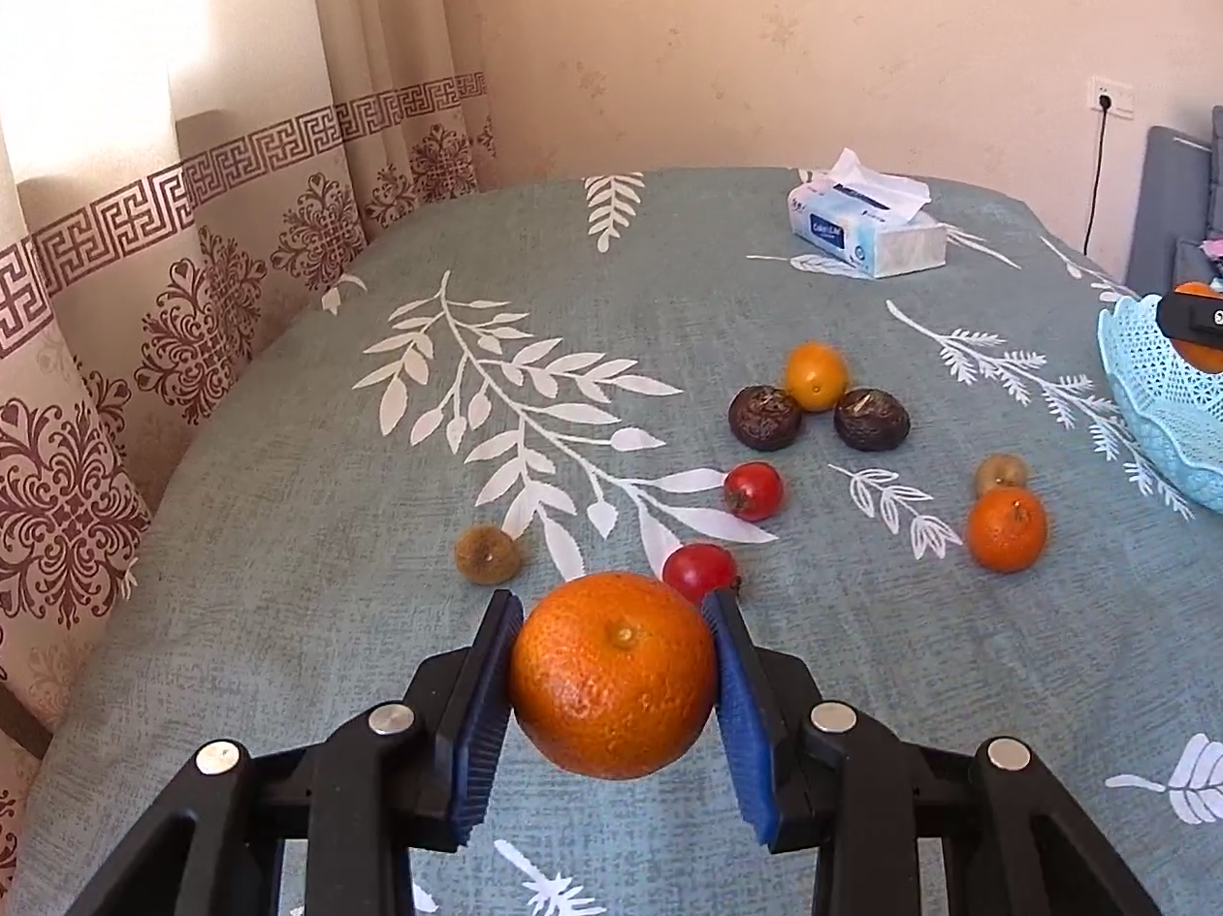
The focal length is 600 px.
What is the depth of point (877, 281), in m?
0.43
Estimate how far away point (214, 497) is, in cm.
27.5
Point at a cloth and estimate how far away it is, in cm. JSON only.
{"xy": [297, 576], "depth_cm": 24.7}
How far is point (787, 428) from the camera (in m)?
0.29
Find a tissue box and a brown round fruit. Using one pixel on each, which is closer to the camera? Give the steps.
Tissue box: at (841, 222), depth: about 44.6 cm
Brown round fruit: at (485, 554), depth: about 23.9 cm
Comparison: 23.9 < 44.6
Answer: brown round fruit
